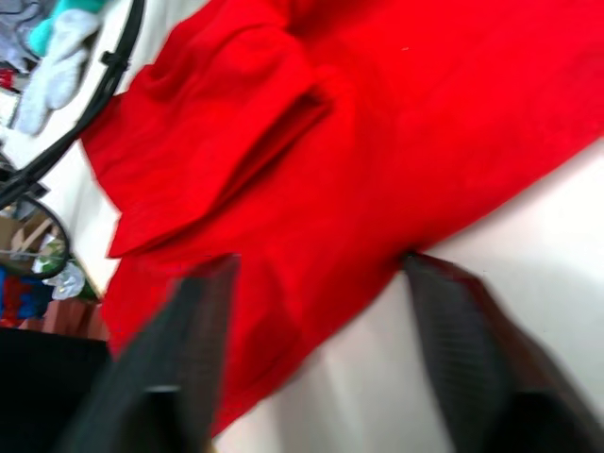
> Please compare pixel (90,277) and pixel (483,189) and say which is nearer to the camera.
Pixel (483,189).
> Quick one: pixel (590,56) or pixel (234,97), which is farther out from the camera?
Pixel (234,97).
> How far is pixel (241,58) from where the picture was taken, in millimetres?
131 mm.
